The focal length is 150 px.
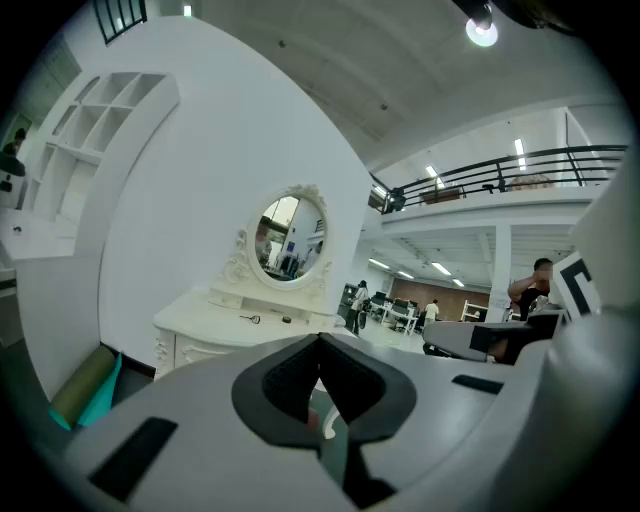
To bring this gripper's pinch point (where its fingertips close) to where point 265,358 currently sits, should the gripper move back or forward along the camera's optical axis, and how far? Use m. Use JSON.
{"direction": "back", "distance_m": 0.040}

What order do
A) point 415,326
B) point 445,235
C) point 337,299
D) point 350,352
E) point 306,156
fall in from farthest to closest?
point 415,326, point 445,235, point 337,299, point 306,156, point 350,352

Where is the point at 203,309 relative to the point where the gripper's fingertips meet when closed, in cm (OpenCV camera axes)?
(-51.2, 17.3, 44.0)

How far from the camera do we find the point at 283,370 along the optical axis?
6.7 cm

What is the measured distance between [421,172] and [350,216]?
503.1cm

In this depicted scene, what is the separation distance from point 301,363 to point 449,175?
4069mm

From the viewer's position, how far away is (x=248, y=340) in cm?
46.7

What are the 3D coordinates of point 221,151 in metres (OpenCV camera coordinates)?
(-0.576, -0.629, 0.695)

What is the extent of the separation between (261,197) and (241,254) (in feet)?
1.159

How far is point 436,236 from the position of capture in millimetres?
2591

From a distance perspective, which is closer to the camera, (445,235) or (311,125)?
(311,125)

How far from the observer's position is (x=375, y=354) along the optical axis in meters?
0.073

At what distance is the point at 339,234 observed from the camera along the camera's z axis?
1108mm

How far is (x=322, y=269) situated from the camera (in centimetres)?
102.9

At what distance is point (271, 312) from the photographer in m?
0.853

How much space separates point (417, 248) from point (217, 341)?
4799 millimetres

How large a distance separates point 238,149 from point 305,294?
1.015m

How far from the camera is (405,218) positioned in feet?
9.305

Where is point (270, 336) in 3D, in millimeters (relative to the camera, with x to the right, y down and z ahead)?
(-197, 319, 559)

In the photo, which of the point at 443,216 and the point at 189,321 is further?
the point at 443,216

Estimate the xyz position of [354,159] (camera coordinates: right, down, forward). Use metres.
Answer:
(0.306, -0.852, 1.162)

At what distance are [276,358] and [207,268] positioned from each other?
0.880m

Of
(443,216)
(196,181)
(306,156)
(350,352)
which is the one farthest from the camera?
(443,216)

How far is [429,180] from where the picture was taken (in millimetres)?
2693

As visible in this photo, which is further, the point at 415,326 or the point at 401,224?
the point at 415,326

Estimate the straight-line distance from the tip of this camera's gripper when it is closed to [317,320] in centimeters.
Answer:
78.9

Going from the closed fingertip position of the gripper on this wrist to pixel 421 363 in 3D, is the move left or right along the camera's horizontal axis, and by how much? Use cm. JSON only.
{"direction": "right", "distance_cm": 4.3}
